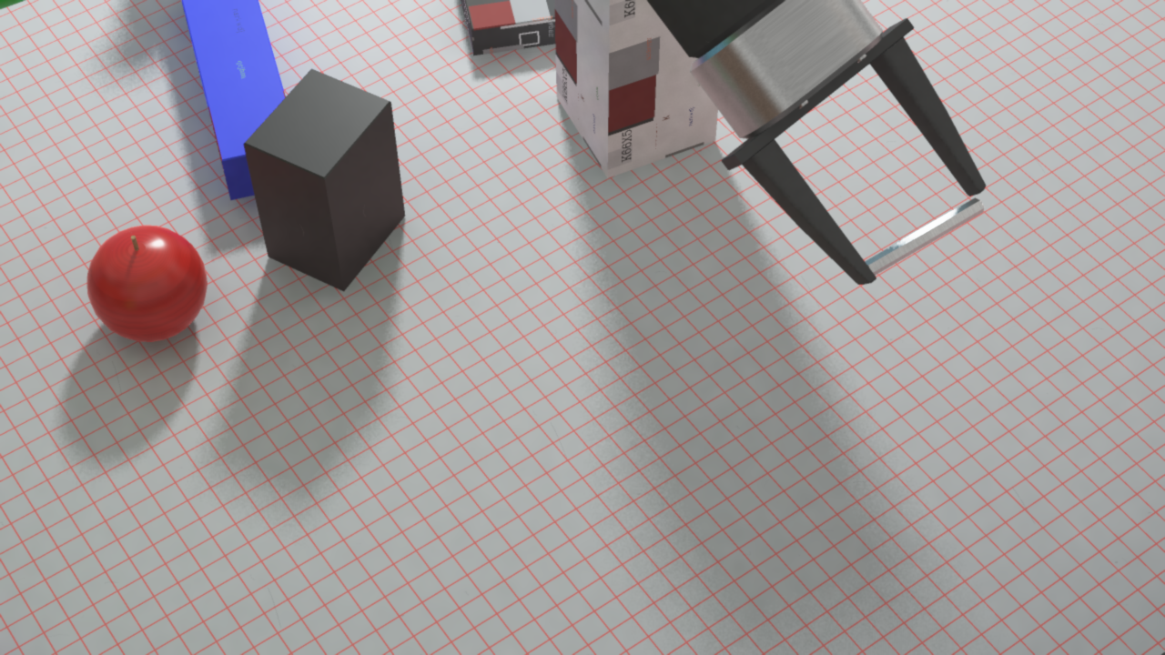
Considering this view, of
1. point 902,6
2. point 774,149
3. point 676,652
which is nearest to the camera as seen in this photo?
point 774,149

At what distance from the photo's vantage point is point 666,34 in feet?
3.454

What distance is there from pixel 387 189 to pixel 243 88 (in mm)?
124

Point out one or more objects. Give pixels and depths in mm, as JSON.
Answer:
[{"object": "box", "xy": [327, 178], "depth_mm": 1000}]

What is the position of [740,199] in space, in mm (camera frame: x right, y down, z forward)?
(95, -77, 1118)

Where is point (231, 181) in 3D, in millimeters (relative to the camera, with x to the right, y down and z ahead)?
(-209, -87, 1106)

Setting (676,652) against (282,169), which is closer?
(676,652)

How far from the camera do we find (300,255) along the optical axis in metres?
1.071

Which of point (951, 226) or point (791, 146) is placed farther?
point (791, 146)

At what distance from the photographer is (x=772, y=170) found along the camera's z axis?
31.82 inches

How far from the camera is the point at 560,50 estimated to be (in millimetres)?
1128

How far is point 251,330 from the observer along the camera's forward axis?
3.479 feet

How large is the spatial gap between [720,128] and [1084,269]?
236 millimetres

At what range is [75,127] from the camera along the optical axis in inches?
45.51

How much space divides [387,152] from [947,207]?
336 mm

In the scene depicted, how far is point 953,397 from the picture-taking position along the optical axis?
103.1 cm

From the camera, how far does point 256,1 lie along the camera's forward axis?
3.842 feet

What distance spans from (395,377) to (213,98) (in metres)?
0.219
